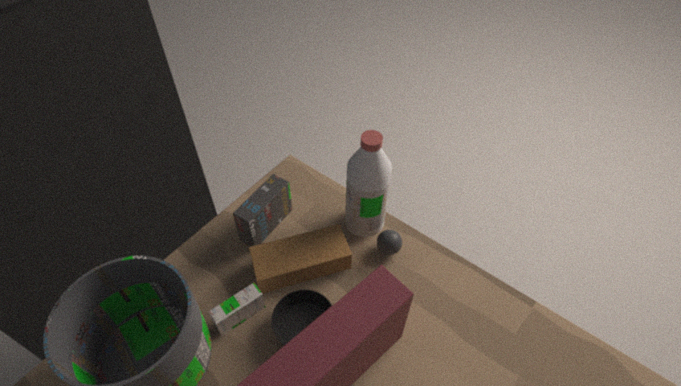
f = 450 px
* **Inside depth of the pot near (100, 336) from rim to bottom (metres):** 0.124 metres
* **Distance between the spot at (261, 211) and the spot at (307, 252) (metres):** 0.093 metres
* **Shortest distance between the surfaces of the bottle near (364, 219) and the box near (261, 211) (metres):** 0.090 metres
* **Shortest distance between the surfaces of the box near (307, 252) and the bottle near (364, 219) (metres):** 0.022 metres
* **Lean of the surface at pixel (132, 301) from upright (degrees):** 2°
